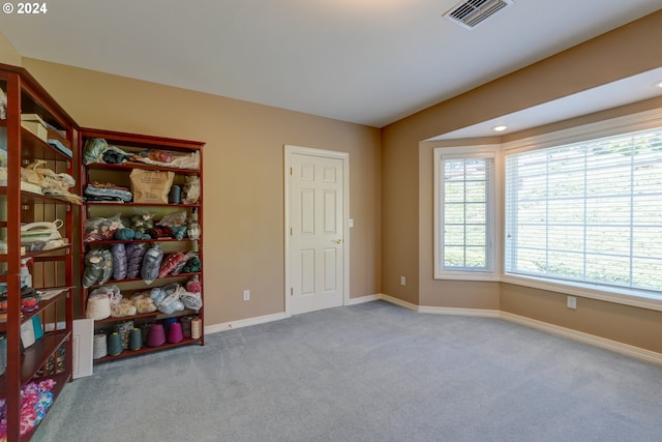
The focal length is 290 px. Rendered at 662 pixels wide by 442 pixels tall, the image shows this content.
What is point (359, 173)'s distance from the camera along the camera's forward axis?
14.3 ft

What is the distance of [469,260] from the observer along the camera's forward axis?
375cm

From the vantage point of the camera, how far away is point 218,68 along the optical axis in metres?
2.68

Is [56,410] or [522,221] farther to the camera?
[522,221]

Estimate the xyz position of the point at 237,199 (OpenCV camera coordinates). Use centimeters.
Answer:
(-107, -25, 337)

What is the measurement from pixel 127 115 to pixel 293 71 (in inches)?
64.7

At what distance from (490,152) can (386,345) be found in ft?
8.53

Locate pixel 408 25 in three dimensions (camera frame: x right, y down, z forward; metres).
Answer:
(0.56, -1.41, 2.12)

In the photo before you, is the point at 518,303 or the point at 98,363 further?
the point at 518,303

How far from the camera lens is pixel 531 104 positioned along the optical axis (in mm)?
2662

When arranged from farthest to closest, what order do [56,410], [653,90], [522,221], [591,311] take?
[522,221]
[591,311]
[653,90]
[56,410]

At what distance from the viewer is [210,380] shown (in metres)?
2.26

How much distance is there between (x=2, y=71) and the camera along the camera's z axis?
1.41 metres

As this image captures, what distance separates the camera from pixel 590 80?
2.29 metres

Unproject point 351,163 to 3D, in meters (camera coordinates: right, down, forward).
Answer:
(0.29, -0.84, 4.27)

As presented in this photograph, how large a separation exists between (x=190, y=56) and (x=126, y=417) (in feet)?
8.84

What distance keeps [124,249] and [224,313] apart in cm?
123

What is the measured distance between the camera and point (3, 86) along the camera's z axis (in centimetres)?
181

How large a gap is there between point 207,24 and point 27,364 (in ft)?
7.84

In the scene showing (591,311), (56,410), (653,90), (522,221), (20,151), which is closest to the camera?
(20,151)

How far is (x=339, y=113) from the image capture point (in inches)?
153

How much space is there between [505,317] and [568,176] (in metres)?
1.75

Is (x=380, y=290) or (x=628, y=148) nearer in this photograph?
(x=628, y=148)
